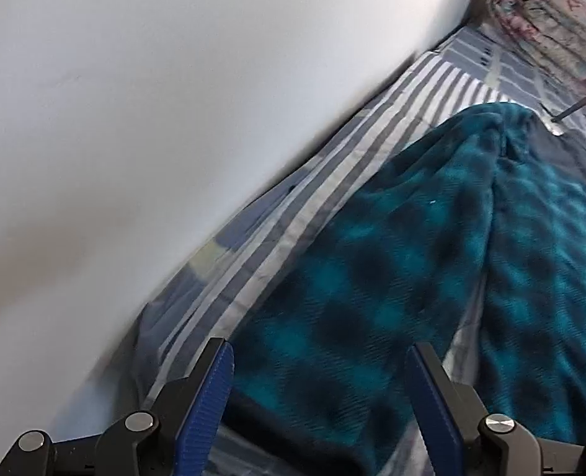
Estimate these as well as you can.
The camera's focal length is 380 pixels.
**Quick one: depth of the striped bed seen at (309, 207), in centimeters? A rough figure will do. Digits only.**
32

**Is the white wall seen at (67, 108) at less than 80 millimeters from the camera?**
No

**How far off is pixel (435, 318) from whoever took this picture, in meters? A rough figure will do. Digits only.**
0.28

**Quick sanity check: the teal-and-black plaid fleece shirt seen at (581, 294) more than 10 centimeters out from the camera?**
Yes

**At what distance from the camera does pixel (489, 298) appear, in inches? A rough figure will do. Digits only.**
12

